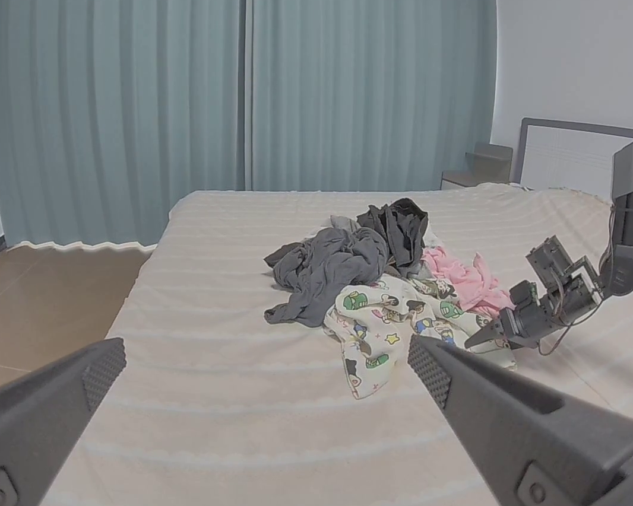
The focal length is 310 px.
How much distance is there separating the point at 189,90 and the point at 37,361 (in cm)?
142.0

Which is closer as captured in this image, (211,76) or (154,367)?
(154,367)

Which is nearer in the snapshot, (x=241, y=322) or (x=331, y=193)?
(x=241, y=322)

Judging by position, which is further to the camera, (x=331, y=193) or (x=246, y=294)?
(x=331, y=193)

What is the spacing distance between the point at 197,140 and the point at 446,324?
1462mm

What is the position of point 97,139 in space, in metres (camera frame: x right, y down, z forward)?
(-1.198, -0.592, 1.338)

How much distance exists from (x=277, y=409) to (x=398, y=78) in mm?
1836

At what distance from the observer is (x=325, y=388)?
0.441m

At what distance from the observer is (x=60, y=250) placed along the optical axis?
5.048 feet

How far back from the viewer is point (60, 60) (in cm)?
107.2

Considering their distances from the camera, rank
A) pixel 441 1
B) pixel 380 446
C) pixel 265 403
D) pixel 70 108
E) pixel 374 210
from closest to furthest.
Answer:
pixel 380 446 → pixel 265 403 → pixel 374 210 → pixel 70 108 → pixel 441 1

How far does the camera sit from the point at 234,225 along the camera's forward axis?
39.63 inches

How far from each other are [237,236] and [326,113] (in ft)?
3.433

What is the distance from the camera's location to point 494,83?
1835 millimetres

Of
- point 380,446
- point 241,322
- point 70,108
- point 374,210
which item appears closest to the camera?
point 380,446

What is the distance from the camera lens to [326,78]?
5.012 feet

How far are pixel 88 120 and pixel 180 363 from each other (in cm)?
158.1

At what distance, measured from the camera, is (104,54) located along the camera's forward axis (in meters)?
1.145

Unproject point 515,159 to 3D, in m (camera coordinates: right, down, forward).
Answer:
(1.335, -0.554, 1.815)

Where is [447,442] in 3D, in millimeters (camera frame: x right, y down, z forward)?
(169, 242, 361)

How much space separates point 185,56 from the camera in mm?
1272

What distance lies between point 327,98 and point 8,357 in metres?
1.914

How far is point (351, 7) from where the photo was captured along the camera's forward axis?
1384mm
